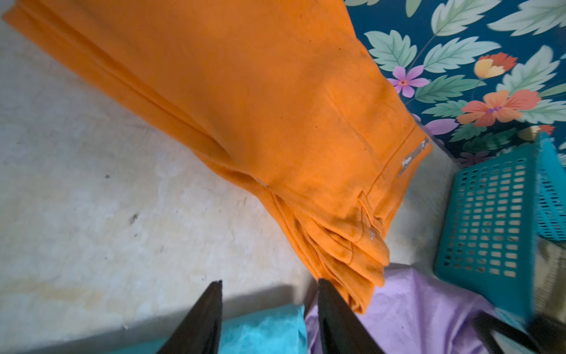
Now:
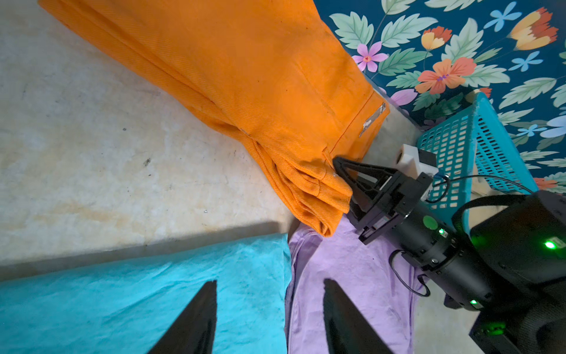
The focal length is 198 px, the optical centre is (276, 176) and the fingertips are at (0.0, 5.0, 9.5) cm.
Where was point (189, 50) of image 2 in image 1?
[194, 80]
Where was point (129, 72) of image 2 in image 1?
[119, 105]
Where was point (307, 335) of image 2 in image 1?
out of view
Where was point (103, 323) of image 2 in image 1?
out of view
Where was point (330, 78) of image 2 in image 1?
[367, 108]
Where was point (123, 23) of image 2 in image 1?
[110, 48]
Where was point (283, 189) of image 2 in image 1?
[307, 251]
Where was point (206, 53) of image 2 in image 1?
[216, 83]
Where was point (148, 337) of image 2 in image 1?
out of view
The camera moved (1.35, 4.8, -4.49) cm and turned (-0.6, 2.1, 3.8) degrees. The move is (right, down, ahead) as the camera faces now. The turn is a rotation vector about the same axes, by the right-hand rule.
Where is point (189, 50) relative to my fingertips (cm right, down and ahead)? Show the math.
Match in image 1: (194, 80)
Lens distortion: small, but non-square pixels can throw off triangulation
Depth by eye ≈ 18.3 cm
Right of the camera ≈ -8.0 cm
Down from the camera ≈ -11.0 cm
Offset = (right, down, depth) − fingertips = (-8.0, -11.0, 18.3) − (0.0, 5.0, 9.5) = (-8.0, -16.0, 8.8) cm
If I closed now, would that point be between the fingertips? no
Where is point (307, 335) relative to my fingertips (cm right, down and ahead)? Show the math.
Match in image 1: out of view, so can't triangulate
Depth by eye ≈ 22.4 cm
Right of the camera ≈ 3.5 cm
Down from the camera ≈ 16.9 cm
Offset = (right, down, depth) − fingertips = (3.5, 16.9, 22.4) − (0.0, 5.0, 9.5) = (3.5, 11.9, 12.9) cm
If I closed now, would that point be between the fingertips? no
